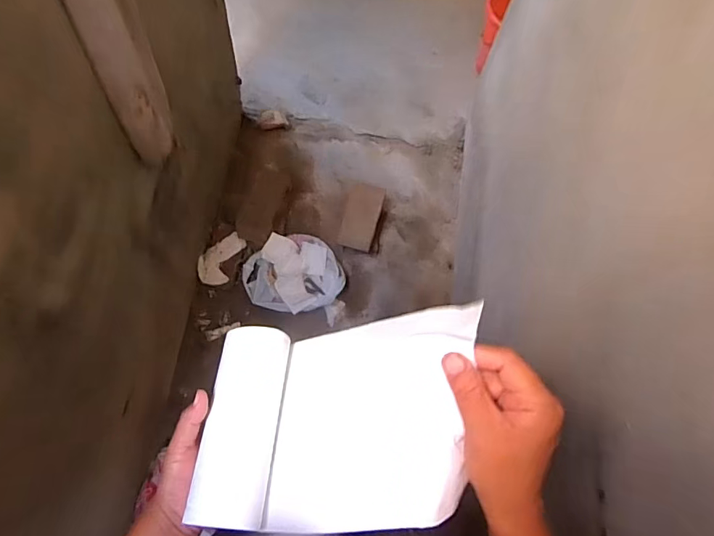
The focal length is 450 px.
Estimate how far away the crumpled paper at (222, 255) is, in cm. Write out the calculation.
Edges: (234, 231), (207, 285)
Physical size: about 21.6 cm
Size in pixels = sqrt((234 - 207)^2 + (285 - 231)^2) = 60 px
Depth = focal length * physical size / size in pixels = 450 * 21.6 / 60 = 162.0 cm
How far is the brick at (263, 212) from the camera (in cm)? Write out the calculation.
Edges: (277, 168), (246, 242)
Physical size: about 27.6 cm
Size in pixels = sqrt((277 - 246)^2 + (242 - 168)^2) = 80 px
Depth = focal length * physical size / size in pixels = 450 * 27.6 / 80 = 155.2 cm
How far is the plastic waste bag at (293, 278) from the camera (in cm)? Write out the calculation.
Edges: (241, 274), (345, 274)
Physical size: about 36.1 cm
Size in pixels = 345 - 241 = 104 px
Depth = focal length * physical size / size in pixels = 450 * 36.1 / 104 = 156.2 cm
